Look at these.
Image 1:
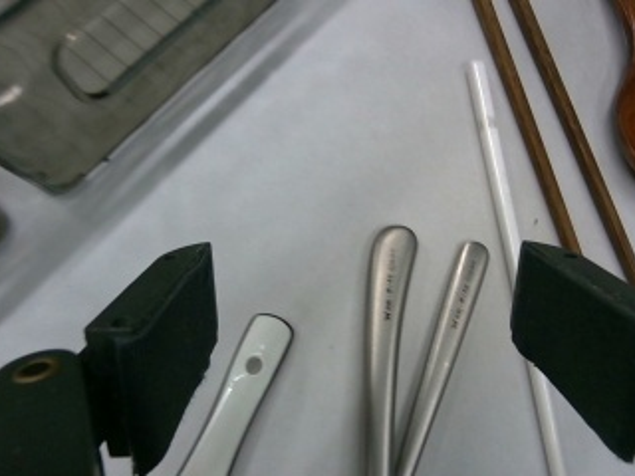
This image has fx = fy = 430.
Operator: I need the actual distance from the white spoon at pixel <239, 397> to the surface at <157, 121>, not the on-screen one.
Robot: 11.7 cm.
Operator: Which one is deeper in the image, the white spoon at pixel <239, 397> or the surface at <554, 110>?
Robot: The surface at <554, 110>.
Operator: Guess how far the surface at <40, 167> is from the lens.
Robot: 15.1 cm.
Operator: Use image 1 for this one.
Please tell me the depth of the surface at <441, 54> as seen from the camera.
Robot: 20.2 cm.
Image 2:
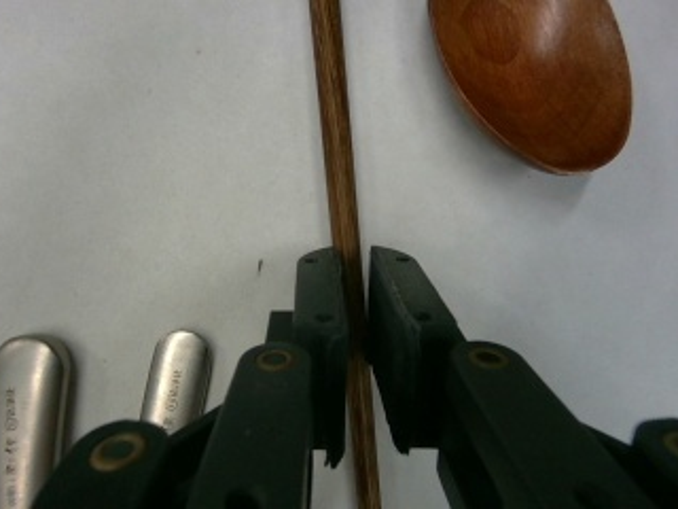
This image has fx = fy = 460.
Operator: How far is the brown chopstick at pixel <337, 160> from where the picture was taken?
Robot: 11.1 cm.
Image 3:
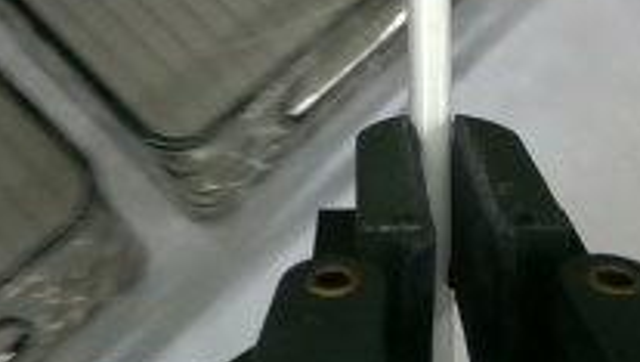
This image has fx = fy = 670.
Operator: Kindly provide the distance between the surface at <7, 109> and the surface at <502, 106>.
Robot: 17.0 cm.
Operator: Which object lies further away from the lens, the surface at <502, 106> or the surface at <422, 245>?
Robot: The surface at <502, 106>.
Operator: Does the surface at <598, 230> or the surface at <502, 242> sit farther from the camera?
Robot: The surface at <598, 230>.
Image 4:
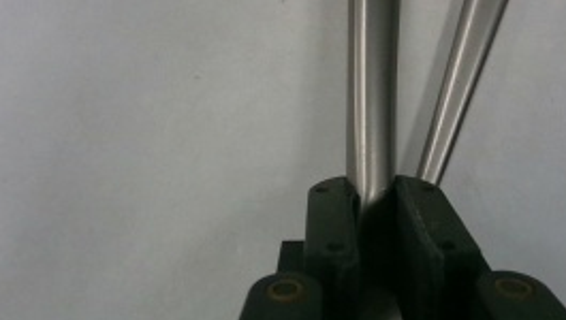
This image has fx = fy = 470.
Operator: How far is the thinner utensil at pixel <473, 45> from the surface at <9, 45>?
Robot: 11.9 cm.
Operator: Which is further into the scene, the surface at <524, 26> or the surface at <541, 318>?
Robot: The surface at <524, 26>.
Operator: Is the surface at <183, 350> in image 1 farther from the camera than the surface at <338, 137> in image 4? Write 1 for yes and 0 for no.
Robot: 0
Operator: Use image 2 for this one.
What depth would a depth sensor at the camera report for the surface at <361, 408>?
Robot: 9.7 cm.
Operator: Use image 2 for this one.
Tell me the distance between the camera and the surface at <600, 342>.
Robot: 11.8 cm.
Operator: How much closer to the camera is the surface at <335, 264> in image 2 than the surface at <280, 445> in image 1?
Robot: 6.6 cm.
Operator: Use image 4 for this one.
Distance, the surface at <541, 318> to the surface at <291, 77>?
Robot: 8.3 cm.
